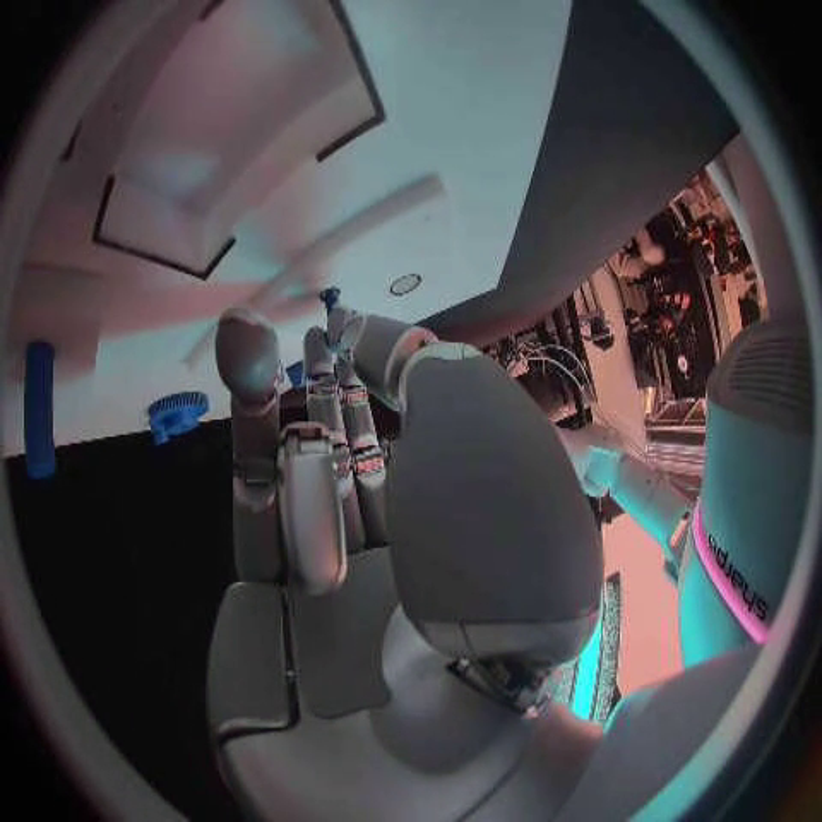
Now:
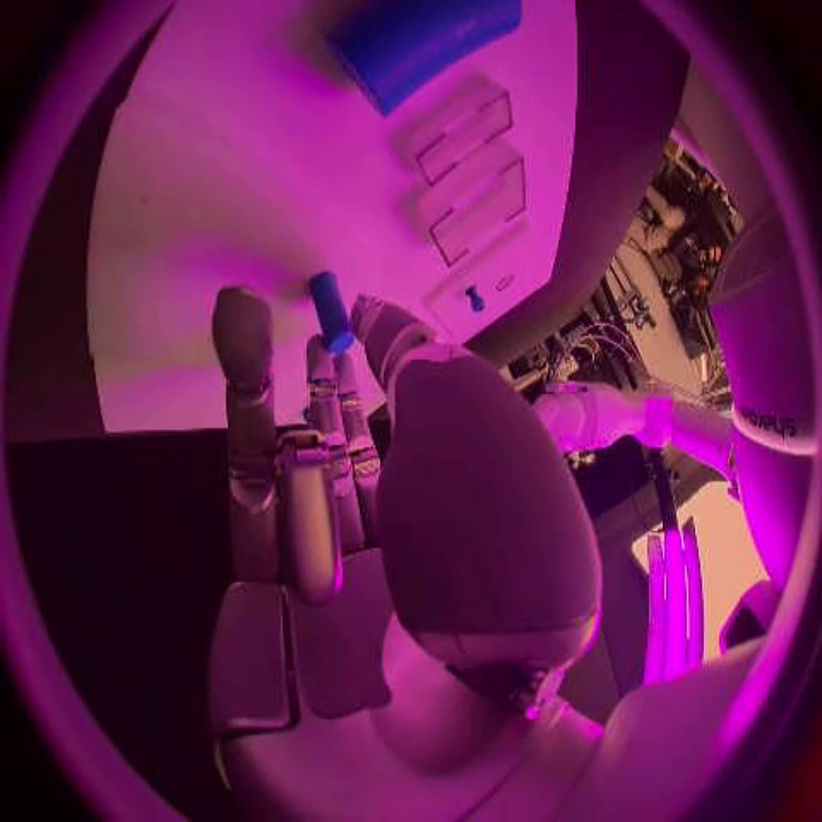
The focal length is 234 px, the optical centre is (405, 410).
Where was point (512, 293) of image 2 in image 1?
[431, 297]
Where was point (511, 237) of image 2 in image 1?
[401, 206]
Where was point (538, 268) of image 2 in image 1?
[475, 268]
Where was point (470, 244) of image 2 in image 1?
[238, 228]
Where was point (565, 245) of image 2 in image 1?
[526, 245]
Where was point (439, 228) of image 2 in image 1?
[119, 230]
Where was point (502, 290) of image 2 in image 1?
[406, 293]
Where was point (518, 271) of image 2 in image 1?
[434, 268]
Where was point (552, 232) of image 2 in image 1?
[502, 215]
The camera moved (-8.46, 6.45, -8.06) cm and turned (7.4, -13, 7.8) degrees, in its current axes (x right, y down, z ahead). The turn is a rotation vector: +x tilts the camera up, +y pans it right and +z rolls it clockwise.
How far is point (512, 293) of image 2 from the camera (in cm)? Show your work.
Same point in image 1: (431, 297)
Lens distortion: too large to triangulate
Depth by eye ≈ 27.8 cm
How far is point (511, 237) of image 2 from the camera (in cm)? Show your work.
Same point in image 1: (401, 206)
Lens distortion: too large to triangulate
Depth by eye ≈ 17.6 cm
